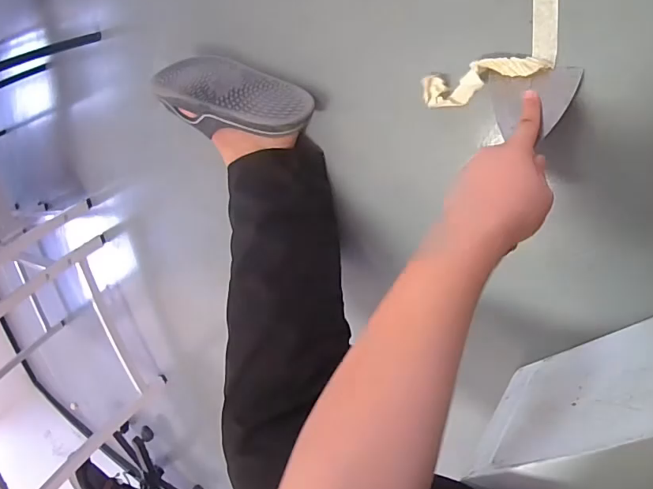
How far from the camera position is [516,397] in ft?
1.78

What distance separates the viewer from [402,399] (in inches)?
11.24

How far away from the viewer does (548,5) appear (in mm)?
393

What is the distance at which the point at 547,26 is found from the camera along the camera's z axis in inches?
15.95

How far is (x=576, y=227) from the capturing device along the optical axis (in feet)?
1.54

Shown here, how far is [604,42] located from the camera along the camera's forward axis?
0.38m

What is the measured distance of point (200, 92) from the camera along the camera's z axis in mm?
624

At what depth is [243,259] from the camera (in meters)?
0.62

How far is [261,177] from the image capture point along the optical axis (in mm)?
620
